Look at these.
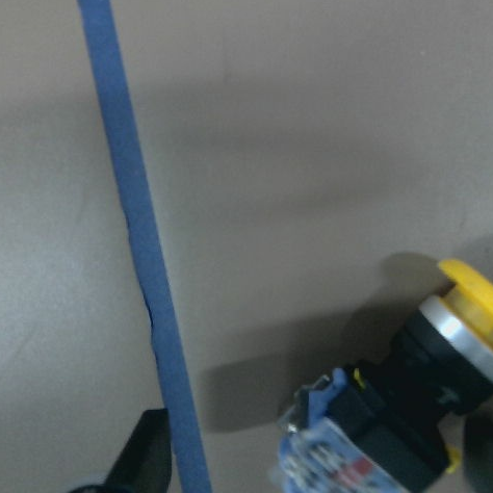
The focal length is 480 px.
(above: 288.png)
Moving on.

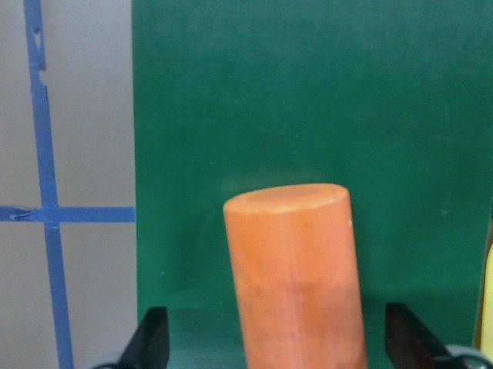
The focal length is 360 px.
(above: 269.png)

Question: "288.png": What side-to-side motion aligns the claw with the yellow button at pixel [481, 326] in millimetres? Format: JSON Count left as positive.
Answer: {"left_mm": -41}

